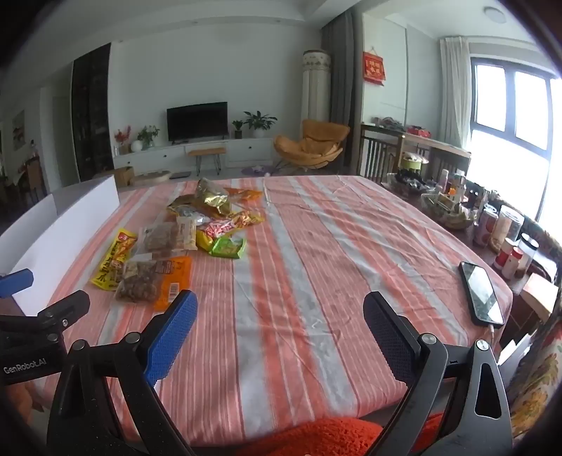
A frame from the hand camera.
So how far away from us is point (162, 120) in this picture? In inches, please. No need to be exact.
97 inches

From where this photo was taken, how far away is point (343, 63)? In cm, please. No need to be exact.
200 centimeters

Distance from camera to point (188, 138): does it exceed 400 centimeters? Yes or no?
No

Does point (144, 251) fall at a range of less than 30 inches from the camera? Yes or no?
Yes

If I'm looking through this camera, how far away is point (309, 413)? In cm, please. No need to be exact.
14 centimeters

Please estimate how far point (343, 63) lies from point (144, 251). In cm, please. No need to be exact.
291 centimeters

